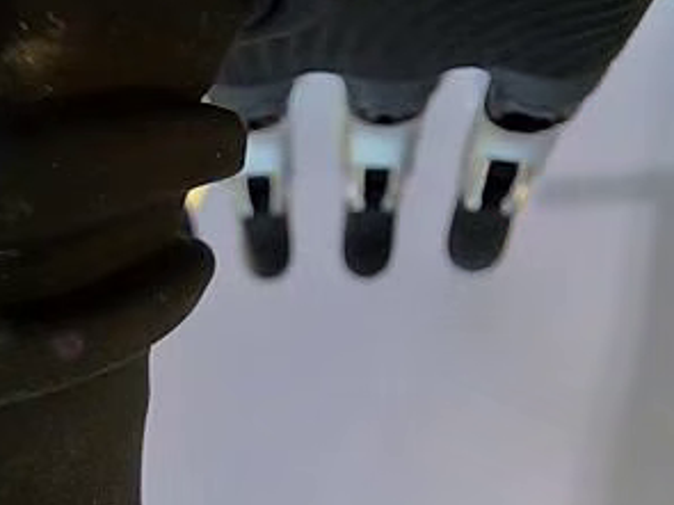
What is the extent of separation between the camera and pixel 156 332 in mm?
66

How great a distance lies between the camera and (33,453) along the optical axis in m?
0.06

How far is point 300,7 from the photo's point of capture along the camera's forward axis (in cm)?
8.2

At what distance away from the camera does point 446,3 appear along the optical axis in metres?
0.10

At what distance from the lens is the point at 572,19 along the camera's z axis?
10.3 cm

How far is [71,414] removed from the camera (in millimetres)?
61

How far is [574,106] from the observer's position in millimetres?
128

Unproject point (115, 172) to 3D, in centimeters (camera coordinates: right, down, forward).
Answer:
(-1.8, -0.6, 5.7)

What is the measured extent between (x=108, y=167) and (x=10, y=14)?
12 mm

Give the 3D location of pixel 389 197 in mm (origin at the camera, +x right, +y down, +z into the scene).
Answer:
(12, -13, 174)

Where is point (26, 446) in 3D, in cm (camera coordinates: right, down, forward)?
(-2.8, 1.8, 5.9)

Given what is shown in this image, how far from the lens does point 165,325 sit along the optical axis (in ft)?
0.22

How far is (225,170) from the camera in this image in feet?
0.24
